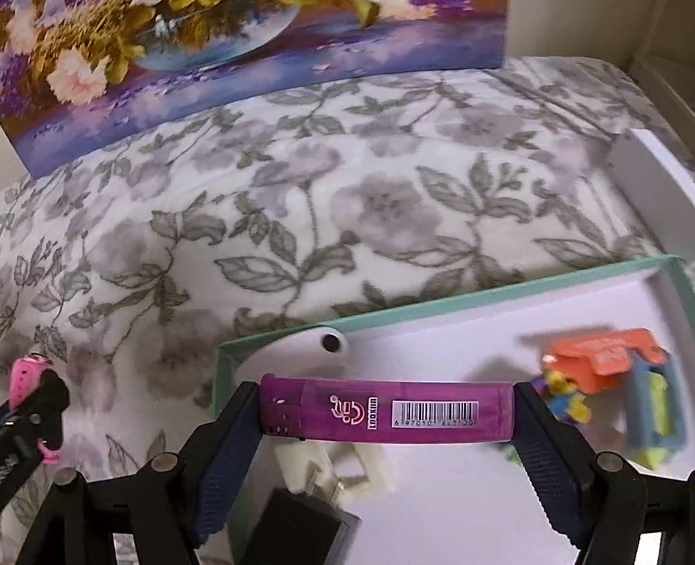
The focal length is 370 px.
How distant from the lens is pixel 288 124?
30.5cm

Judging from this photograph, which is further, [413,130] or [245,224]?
[413,130]

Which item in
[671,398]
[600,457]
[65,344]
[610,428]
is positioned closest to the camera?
[600,457]

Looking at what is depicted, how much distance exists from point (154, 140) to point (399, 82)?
252 millimetres

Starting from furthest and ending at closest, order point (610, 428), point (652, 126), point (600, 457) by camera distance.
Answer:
point (652, 126) > point (610, 428) > point (600, 457)

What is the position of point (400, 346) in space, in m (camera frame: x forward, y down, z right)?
(0.204, 0.036, 0.029)

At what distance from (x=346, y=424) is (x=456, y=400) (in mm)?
34

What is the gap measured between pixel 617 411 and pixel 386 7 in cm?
36.4

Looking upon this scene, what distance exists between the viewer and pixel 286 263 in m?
0.240

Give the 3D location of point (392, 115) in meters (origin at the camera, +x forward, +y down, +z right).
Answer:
(0.295, -0.143, 0.036)

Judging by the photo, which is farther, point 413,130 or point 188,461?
point 413,130

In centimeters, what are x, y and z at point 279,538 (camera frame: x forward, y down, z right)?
(12.9, 10.8, -3.2)

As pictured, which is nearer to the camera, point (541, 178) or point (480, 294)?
point (480, 294)

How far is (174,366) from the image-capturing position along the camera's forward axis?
216 millimetres

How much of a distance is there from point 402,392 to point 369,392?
1.0cm

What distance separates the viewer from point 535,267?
0.715 ft

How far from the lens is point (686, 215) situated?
17.9 centimetres

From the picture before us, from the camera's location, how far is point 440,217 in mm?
242

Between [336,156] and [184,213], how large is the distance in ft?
0.405

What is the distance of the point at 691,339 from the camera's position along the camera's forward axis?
0.540ft

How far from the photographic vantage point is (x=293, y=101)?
321mm

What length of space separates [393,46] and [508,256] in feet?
0.758

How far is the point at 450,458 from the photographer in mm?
172
